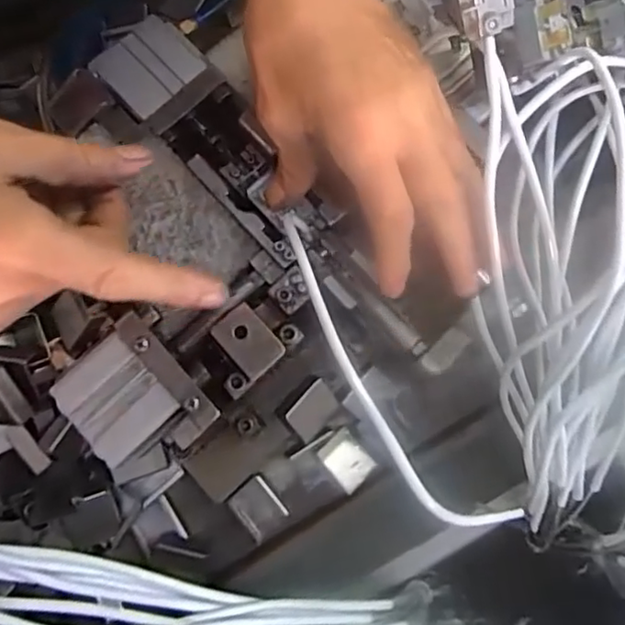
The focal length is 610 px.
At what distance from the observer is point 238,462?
388 mm

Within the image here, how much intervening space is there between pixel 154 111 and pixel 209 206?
6.9 centimetres

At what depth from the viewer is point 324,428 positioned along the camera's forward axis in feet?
1.28

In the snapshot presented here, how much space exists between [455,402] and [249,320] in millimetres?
146

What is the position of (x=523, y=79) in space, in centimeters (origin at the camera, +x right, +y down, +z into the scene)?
(10.4, -11.6, 28.1)

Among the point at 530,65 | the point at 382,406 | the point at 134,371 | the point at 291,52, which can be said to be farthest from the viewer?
the point at 382,406

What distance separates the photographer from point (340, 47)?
238 millimetres

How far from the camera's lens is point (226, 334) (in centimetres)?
30.7

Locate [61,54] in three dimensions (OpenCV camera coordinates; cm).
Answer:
(-17.0, -17.7, 40.0)

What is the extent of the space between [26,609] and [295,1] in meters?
0.30

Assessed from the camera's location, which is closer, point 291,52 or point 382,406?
point 291,52

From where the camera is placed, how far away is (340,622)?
34.1cm

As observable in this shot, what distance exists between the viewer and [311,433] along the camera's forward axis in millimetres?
392

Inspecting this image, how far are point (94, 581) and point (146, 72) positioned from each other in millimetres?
278

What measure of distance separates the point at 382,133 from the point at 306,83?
0.04m

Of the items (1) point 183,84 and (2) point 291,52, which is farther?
(1) point 183,84

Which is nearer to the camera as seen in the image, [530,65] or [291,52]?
[291,52]

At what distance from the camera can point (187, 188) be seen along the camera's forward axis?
0.34 meters

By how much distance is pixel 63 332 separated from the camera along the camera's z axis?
0.34m

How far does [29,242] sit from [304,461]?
0.779 feet

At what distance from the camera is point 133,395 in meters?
0.32

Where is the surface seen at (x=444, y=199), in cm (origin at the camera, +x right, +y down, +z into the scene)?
(5.8, -5.1, 25.9)

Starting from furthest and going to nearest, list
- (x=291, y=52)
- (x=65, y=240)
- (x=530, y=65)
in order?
1. (x=530, y=65)
2. (x=291, y=52)
3. (x=65, y=240)
